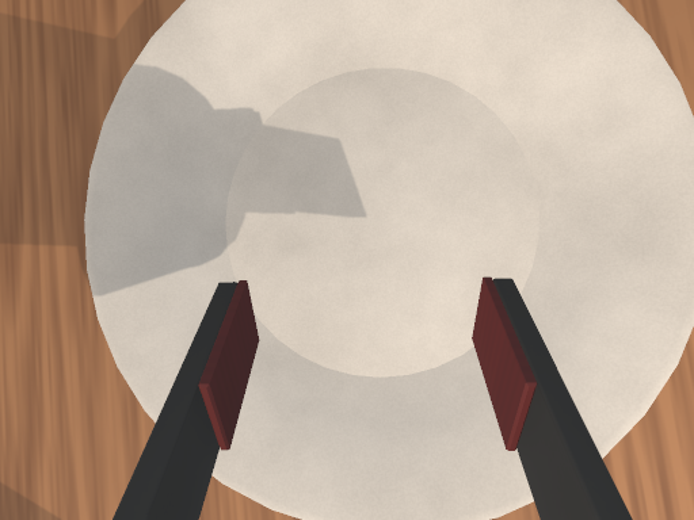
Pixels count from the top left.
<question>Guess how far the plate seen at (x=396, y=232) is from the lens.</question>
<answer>Estimated at 164 mm.</answer>
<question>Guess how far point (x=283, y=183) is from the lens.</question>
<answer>Estimated at 171 mm.</answer>
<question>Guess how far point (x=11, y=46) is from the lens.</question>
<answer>Estimated at 195 mm.</answer>
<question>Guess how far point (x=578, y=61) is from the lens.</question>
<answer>Estimated at 150 mm.</answer>
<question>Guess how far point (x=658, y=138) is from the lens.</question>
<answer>Estimated at 141 mm.</answer>
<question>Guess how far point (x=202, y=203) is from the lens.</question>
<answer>Estimated at 171 mm.</answer>
